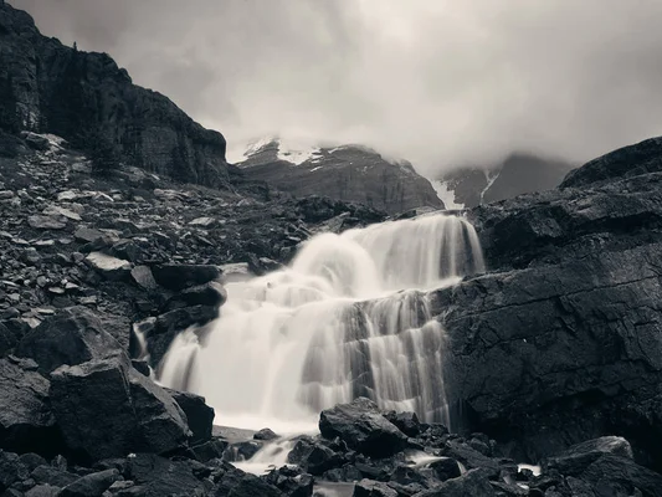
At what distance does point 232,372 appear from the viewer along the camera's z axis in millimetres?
30275

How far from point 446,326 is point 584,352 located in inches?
248

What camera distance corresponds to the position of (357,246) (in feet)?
149

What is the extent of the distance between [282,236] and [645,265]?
25718 mm

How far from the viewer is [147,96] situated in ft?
225

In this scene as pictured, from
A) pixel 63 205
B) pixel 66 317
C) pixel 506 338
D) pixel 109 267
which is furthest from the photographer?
pixel 63 205

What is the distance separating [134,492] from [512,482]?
12.0 m

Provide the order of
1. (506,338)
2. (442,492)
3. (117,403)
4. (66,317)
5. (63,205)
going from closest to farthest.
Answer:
1. (442,492)
2. (117,403)
3. (66,317)
4. (506,338)
5. (63,205)

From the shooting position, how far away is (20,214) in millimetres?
39810

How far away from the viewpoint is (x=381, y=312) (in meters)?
31.0

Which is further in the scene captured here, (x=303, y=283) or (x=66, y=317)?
(x=303, y=283)

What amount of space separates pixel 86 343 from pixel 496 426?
17269mm

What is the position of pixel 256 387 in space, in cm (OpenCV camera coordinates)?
(-362, 672, 2930)

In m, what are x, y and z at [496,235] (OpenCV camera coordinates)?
(10.24, -0.81, 37.79)

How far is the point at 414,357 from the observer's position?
28.4 m

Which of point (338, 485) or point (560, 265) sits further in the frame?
point (560, 265)

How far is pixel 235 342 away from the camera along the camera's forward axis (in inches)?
1262

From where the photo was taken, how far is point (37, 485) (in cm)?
1429

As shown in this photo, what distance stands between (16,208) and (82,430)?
2865 cm

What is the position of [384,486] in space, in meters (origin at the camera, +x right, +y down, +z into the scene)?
(1.42, 6.34, 16.16)

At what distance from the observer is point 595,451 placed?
18980mm

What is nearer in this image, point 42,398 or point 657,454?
point 42,398

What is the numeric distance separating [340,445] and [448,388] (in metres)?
8.34
